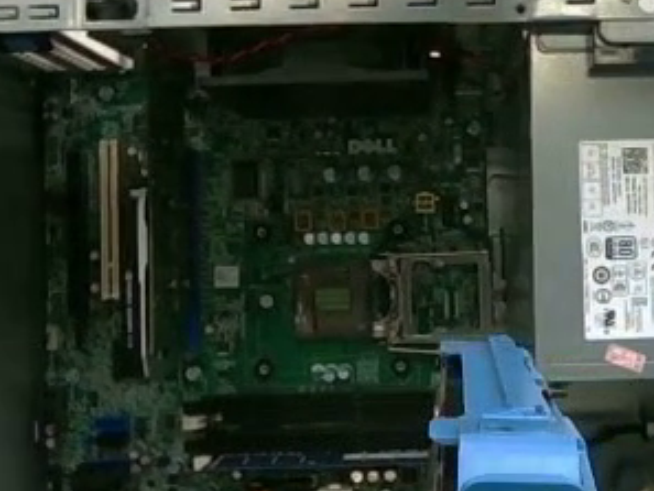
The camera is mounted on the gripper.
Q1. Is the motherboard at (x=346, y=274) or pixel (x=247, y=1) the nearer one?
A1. Pixel (x=247, y=1)

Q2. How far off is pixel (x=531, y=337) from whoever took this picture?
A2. 34.6 cm

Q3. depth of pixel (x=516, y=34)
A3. 34.0 cm

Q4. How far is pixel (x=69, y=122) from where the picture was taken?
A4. 50.0 cm

